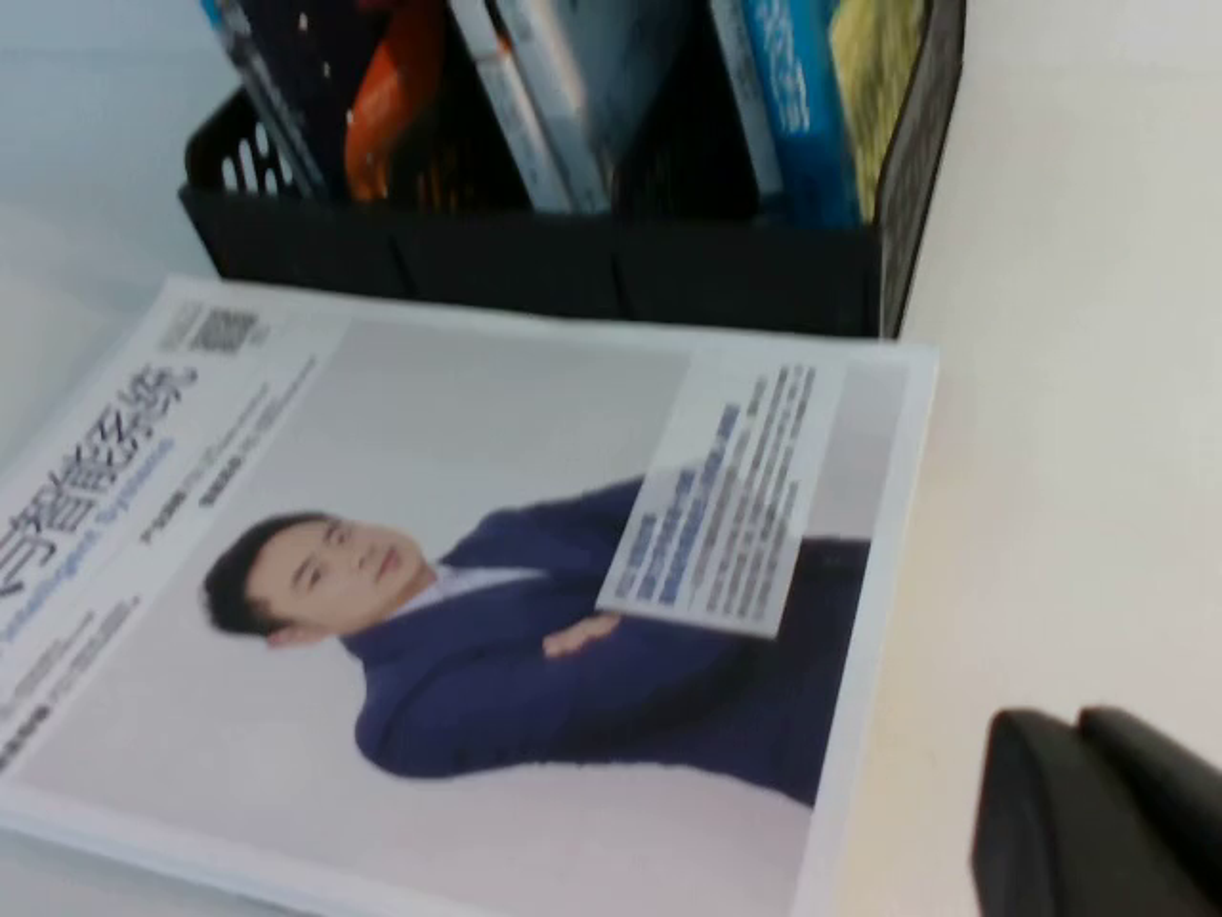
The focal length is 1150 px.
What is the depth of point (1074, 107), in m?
0.530
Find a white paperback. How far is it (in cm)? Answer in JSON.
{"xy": [409, 610], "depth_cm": 33.1}
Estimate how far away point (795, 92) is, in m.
0.366
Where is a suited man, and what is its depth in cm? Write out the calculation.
Location: (493, 663)
Edges: (209, 607), (847, 650)
Apparent span = sqrt((847 - 209)**2 + (650 - 607)**2) = 639 px
True span ~ 18.4 cm
Distance from the camera = focal length * true span / apparent span = 1150 * 18.4 / 639 = 33.1 cm
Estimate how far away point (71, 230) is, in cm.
57.0
